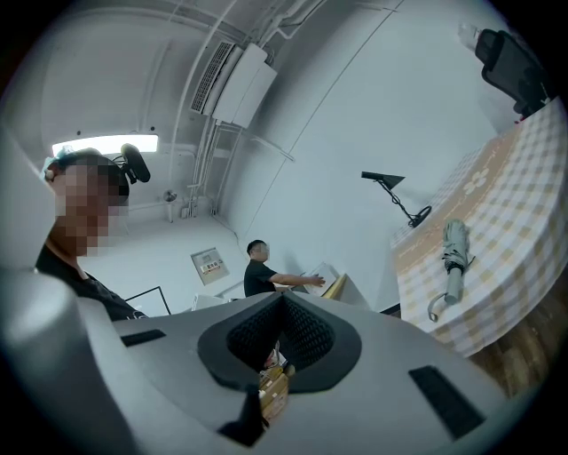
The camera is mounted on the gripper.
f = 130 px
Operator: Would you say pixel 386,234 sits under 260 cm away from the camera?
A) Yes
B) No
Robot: A)
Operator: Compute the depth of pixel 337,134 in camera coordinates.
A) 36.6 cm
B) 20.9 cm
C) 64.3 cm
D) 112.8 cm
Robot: D)
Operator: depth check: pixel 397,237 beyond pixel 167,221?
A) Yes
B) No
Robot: B)
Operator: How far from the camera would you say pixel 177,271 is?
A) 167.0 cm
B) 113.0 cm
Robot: A)
